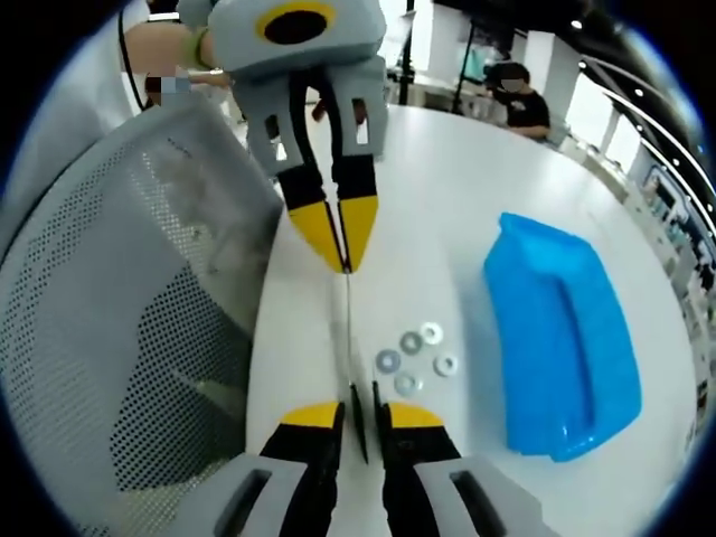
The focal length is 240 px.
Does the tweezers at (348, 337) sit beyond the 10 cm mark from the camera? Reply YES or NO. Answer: YES.
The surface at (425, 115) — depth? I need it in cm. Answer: Around 48.5 cm.
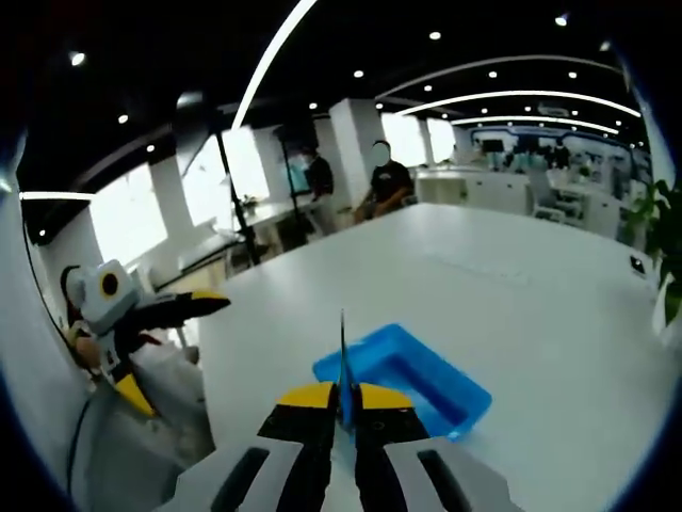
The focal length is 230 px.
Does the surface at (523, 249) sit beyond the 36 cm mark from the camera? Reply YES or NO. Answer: YES.
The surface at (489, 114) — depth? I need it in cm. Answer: Around 384.1 cm.
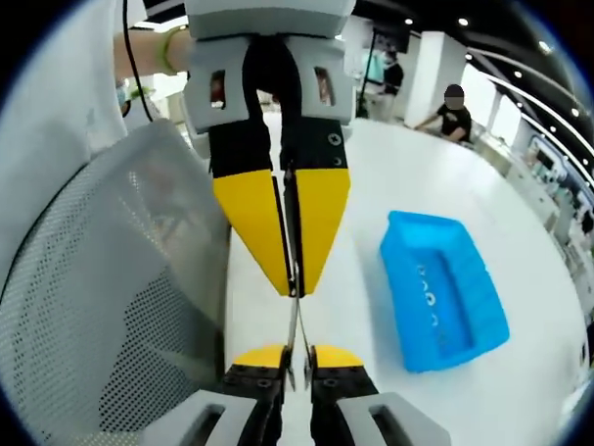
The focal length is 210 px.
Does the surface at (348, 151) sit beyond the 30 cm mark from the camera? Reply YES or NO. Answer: YES.
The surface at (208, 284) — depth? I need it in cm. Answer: Around 20.3 cm.
